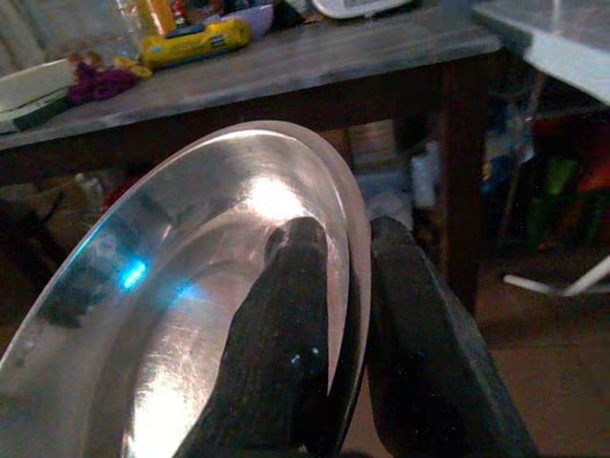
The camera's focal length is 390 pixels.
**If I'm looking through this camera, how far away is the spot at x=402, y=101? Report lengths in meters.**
0.528 m

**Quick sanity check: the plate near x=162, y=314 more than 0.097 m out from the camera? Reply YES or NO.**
YES

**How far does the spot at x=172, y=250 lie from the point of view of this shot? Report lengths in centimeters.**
18.2 cm

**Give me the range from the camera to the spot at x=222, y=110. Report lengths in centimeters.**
54.8 cm

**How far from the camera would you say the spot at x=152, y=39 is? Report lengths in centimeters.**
84.1 cm

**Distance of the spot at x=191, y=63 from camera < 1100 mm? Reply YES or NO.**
YES

